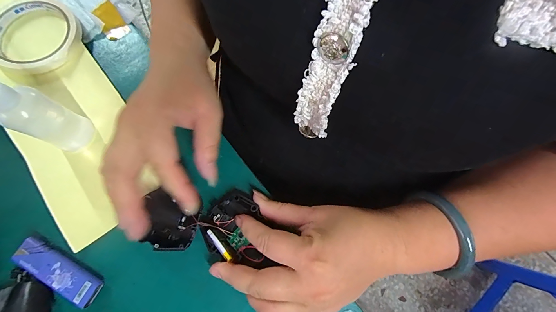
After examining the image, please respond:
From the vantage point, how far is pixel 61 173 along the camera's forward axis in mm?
255

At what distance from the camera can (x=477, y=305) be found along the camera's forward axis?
2.521 ft

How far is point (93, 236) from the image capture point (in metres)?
0.237

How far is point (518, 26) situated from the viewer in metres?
0.099

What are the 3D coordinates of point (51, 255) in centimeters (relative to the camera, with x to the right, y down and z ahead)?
(-19.7, 8.7, 22.7)

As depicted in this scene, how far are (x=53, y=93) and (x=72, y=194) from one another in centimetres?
11.4

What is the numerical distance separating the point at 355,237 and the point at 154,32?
0.253 meters

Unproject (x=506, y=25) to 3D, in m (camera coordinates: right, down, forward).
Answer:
(0.086, -0.049, 0.099)

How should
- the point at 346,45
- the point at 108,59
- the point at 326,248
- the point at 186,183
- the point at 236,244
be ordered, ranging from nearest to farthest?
the point at 346,45
the point at 326,248
the point at 186,183
the point at 236,244
the point at 108,59

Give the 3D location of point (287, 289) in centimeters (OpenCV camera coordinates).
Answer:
(0.6, 9.3, 18.1)

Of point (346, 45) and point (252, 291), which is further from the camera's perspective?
point (252, 291)

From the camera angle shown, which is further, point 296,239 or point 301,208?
point 301,208

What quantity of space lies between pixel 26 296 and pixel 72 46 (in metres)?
0.246

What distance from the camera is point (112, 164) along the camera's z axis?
0.644 feet

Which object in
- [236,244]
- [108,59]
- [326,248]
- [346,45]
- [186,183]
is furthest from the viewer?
[108,59]

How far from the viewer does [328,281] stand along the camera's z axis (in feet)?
0.576

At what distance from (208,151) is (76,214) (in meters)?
0.143

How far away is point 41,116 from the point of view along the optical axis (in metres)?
0.224

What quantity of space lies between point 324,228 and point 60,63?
32.0 cm

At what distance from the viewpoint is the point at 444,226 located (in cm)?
20.3

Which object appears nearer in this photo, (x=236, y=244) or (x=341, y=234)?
(x=341, y=234)

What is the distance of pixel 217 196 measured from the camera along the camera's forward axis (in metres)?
0.250

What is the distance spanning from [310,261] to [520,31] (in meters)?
0.157
